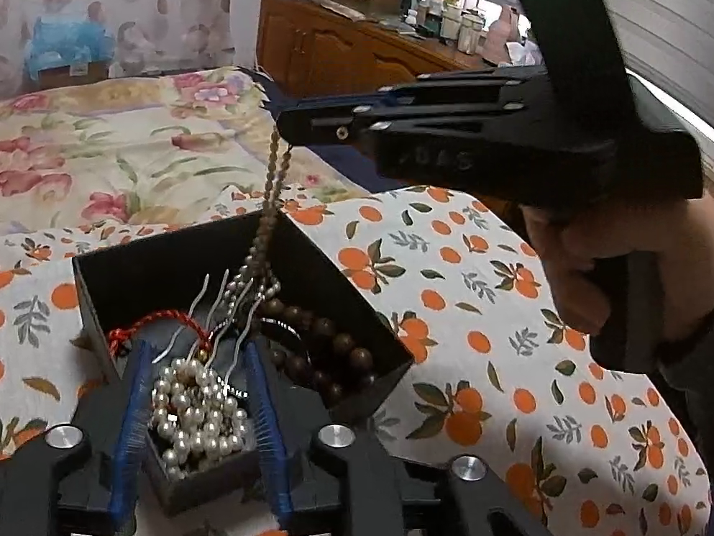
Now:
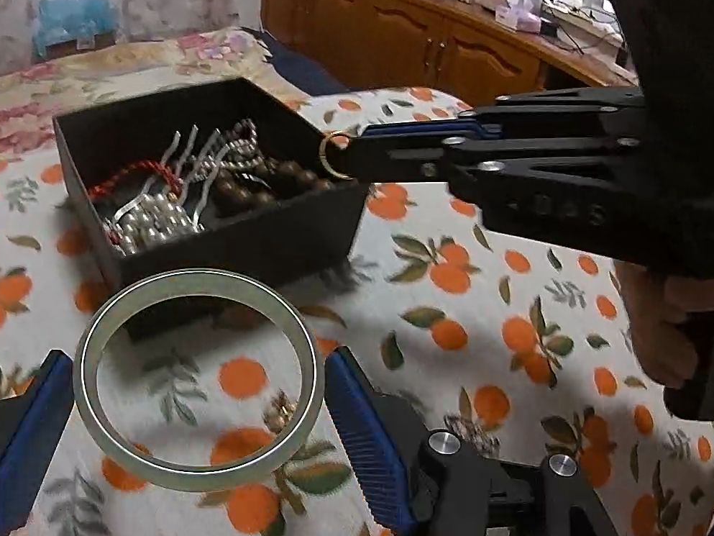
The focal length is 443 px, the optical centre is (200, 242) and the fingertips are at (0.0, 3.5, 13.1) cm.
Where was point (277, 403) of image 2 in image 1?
out of view
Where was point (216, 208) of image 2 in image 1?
[246, 366]
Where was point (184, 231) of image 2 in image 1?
[218, 404]
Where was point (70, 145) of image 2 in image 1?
[89, 284]
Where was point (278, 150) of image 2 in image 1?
[313, 304]
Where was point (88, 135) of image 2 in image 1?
[109, 277]
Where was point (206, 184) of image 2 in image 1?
[237, 341]
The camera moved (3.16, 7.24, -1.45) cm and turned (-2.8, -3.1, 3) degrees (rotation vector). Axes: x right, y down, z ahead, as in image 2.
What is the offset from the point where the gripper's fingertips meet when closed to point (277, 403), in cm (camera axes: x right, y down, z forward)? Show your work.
In image 1: out of view, so can't triangulate
Estimated depth ~ 17.6 cm
Right of the camera ~ 3.2 cm
Down from the camera ~ 6.8 cm
Offset = (right, down, depth) - fingertips = (3.2, 6.8, 17.6) - (0.0, 3.5, 13.1) = (3.2, 3.3, 4.5) cm
Between the fingers? no
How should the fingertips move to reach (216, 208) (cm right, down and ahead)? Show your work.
In image 1: (246, 366)
Lens distortion: small
Without the rotation = (246, 366) rotated by (2.8, 3.1, -3) degrees = (276, 341)
Disparity in y = 341 - 208 = 133 px
Pixels from centre = 341 - 242 = 99 px
Depth = (focal length * move down - pixels from centre * move ahead) / disparity = (443 * 7.24 - 99 * (-1.45)) / 133 = (3207.32 - (-143.55)) / 133 = 3350.87 / 133 = 25.2 cm
Right of the camera = (x - centre x) * depth / focal length = (216 - 200) * 25.2 / 443 = 0.9 cm
Down from the camera = (y - centre y) * depth / focal length = (208 - 242) * 25.2 / 443 = -1.9 cm
Offset = (right, down, depth) - fingertips = (0.9, -1.9, 25.2) - (0.0, 3.5, 13.1) = (0.9, -5.4, 12.1) cm
Between the fingers? no
